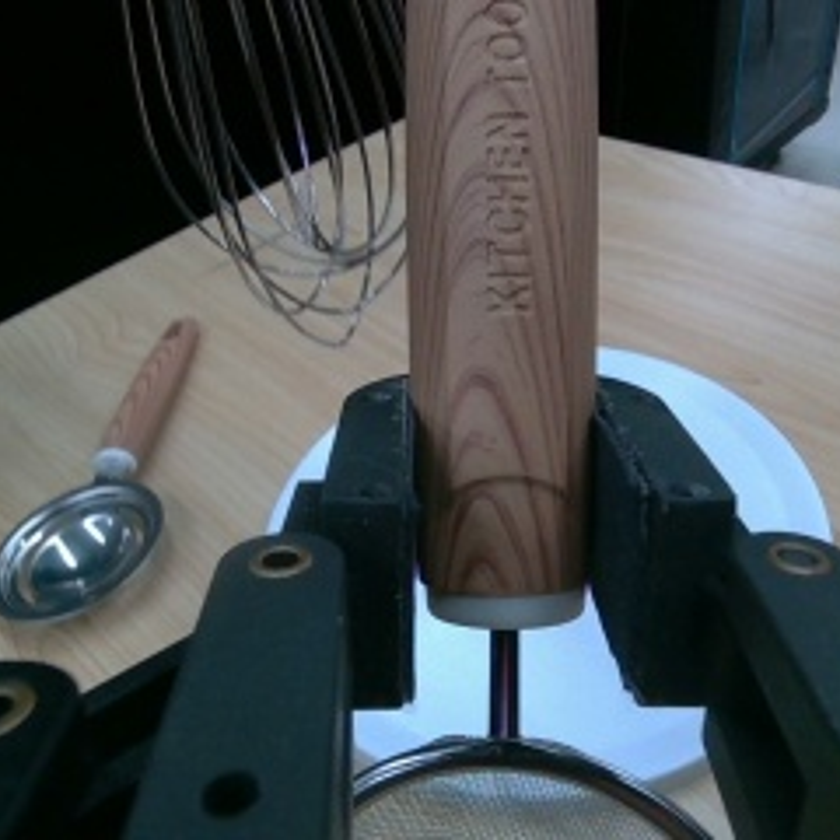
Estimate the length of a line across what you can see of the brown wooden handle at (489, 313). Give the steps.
True span ≈ 2.3 cm
Opposite edges: (411, 313), (593, 313)
Apparent span = 593 - 411 = 182 px
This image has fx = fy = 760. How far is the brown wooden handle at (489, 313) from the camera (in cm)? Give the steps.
Depth = focal length · true span / apparent span = 760 · 2.3 / 182 = 9.6 cm
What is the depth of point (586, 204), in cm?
9.7
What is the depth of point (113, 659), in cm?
28.0
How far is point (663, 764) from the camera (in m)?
0.21
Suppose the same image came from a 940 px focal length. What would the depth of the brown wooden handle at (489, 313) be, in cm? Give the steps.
Depth = focal length · true span / apparent span = 940 · 2.3 / 182 = 11.9 cm
